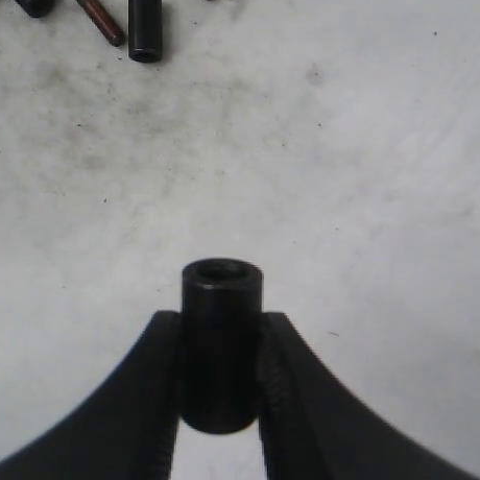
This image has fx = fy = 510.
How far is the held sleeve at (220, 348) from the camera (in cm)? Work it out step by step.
True size ≈ 3.7 cm
Edges: (219, 433), (222, 258)
Size in the image = √((222 − 219)² + (433 − 258)²) = 175 px
Distance from the camera = focal length × true size / size in the image = 510 × 3.7 / 175 = 10.8 cm
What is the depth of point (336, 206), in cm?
25.7
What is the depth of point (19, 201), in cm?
28.7
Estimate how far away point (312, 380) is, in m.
0.086
